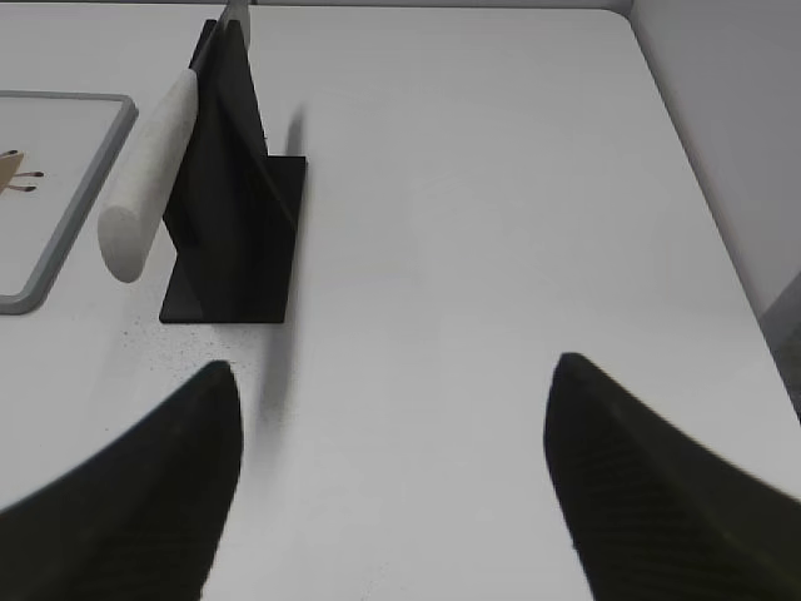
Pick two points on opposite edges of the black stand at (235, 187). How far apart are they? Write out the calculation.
Real size ≈ 16.7 cm
Edges: (216, 322), (251, 79)
Size in pixels = √((251 − 216)² + (322 − 79)²) = 246 px
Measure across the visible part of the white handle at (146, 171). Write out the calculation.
Real size ≈ 2.2 cm
Edges: (125, 163), (173, 181)
Size in pixels = √((173 − 125)² + (181 − 163)²) = 51 px
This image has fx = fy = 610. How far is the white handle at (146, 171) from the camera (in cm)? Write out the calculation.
Distance from the camera = focal length × real size ÷ size in pixels = 610 × 2.2 ÷ 51 = 26.3 cm
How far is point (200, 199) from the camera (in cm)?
32.1
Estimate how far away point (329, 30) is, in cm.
60.4
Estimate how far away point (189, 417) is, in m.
0.094
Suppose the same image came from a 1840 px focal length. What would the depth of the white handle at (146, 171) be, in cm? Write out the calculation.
Distance from the camera = focal length × real size ÷ size in pixels = 1840 × 2.2 ÷ 51 = 79.4 cm
